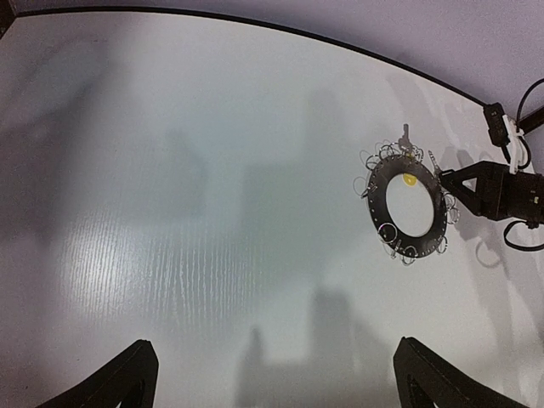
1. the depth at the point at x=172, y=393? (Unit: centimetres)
approx. 22.2 cm
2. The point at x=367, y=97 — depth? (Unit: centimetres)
approx. 38.6 cm
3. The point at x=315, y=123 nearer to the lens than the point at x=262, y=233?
nope
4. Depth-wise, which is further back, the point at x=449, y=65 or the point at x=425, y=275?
the point at x=449, y=65
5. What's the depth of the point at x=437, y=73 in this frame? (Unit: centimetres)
approx. 47.2 cm
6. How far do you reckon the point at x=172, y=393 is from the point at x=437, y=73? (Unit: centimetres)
approx. 66.2 cm
